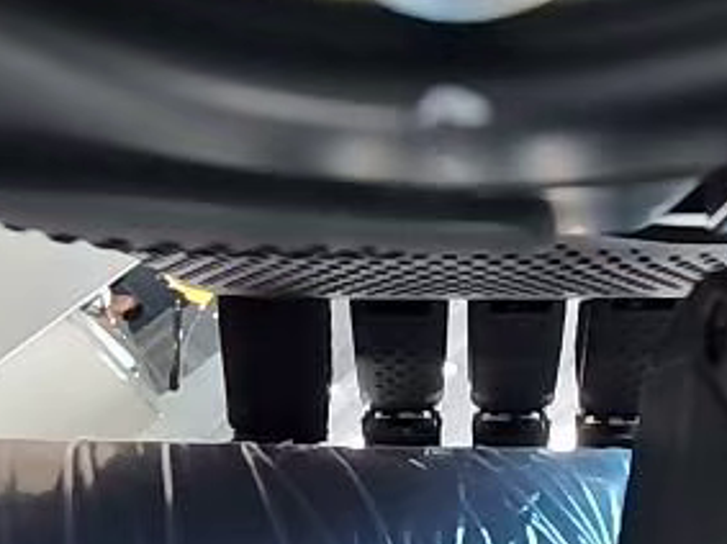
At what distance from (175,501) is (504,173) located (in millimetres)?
59

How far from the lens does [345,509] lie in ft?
0.303

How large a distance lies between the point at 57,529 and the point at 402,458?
0.042 meters

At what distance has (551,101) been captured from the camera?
0.155ft

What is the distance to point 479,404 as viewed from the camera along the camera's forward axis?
0.466ft

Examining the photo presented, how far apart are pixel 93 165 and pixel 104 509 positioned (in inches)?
1.87

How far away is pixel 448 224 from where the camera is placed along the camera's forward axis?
0.056 m

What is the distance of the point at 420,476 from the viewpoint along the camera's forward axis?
3.89 inches

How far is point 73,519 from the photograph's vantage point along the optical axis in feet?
0.282

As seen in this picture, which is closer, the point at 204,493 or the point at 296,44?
the point at 296,44

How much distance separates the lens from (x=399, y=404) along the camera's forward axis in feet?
0.468

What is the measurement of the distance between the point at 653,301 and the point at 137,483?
0.079m

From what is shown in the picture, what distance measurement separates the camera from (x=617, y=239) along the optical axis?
7.7cm

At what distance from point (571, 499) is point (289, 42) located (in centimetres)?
7.4

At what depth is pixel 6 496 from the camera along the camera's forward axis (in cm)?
8.7

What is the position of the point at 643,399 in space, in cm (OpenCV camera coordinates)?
(2.5, 1.1, 6.6)

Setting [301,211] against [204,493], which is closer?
[301,211]

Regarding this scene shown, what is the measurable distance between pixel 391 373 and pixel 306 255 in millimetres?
76

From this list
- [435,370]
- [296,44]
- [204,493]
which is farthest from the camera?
[435,370]

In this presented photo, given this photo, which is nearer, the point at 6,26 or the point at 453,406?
the point at 6,26

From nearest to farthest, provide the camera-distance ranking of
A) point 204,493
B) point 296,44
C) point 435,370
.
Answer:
1. point 296,44
2. point 204,493
3. point 435,370

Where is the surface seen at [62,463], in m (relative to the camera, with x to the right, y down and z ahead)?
(-0.034, 0.022, 0.091)

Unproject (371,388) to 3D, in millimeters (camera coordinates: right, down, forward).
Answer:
(1, 21, 141)
